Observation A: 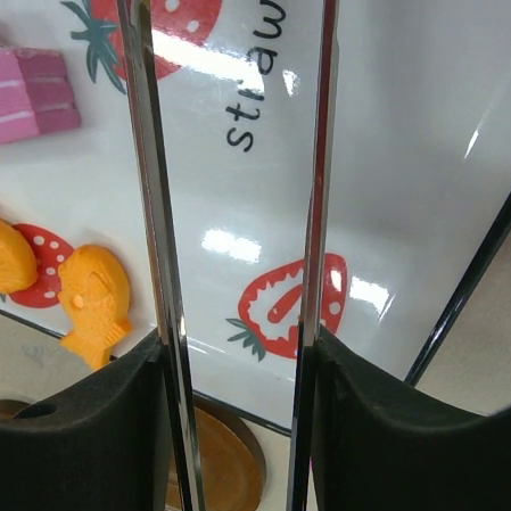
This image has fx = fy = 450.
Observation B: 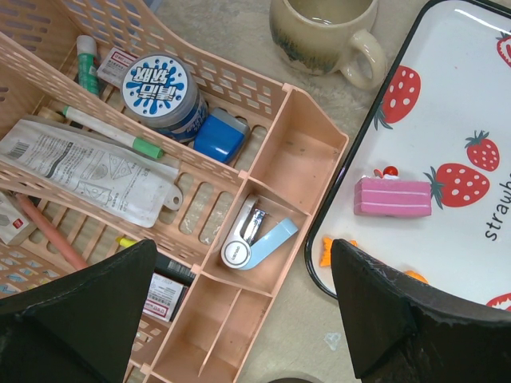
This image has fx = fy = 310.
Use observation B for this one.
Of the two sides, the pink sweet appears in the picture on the right.
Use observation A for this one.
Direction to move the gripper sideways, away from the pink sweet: right.
